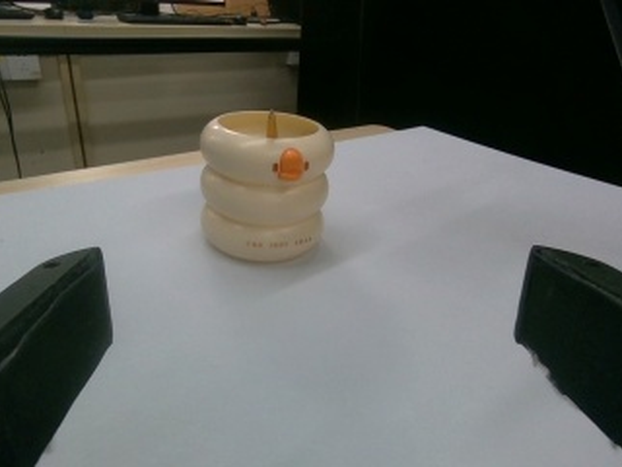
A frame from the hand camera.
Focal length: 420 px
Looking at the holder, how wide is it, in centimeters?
9.7 cm
